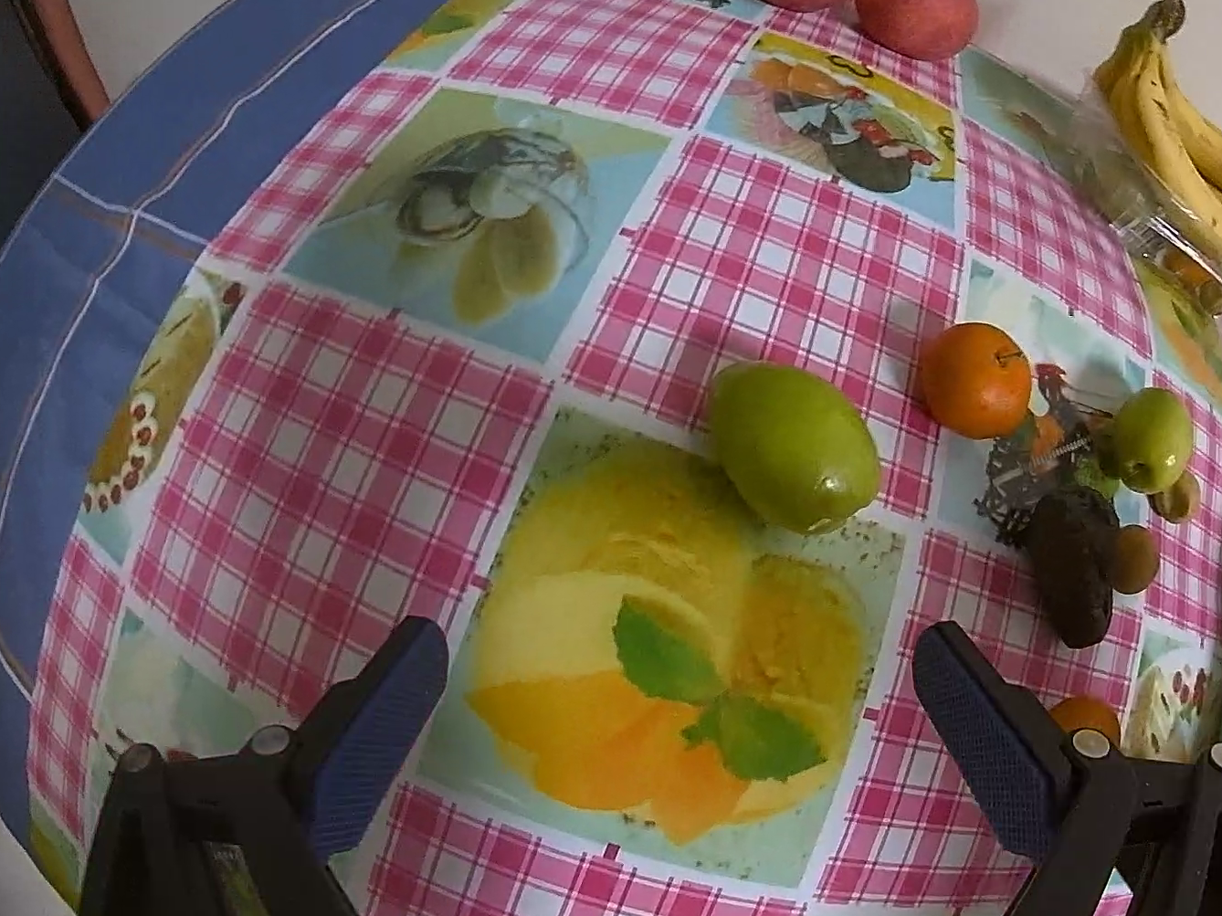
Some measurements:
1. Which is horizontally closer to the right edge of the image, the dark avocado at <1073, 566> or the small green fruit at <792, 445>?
the dark avocado
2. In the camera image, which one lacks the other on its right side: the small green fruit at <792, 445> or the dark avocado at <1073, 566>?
the dark avocado
